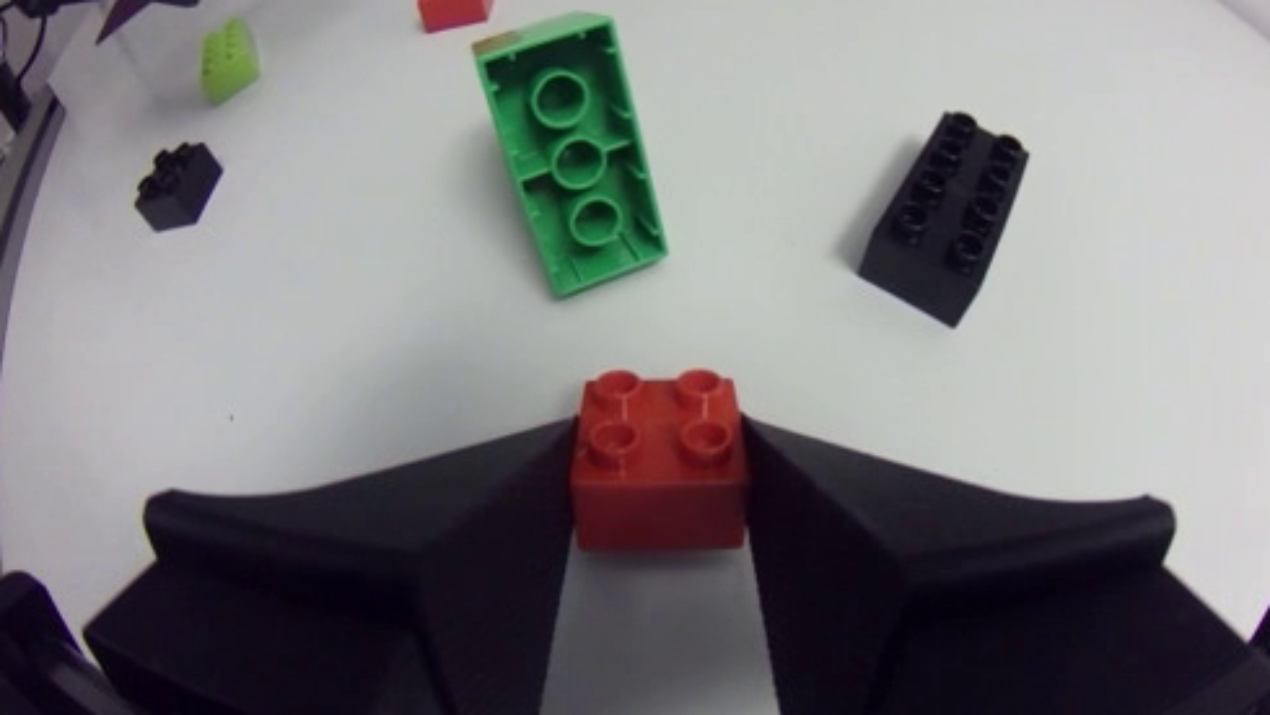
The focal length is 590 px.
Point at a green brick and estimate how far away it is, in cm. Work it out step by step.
Pixel: (550, 66)
Opposite edges: (508, 171), (640, 132)
Span in pixels = √((640 − 508)² + (171 − 132)²) = 138 px
Actual span ≈ 3.2 cm
Depth = focal length × actual span / span in pixels = 590 × 3.2 / 138 = 13.7 cm
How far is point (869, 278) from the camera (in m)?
0.153
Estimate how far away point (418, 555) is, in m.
0.043
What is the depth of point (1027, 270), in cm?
15.3
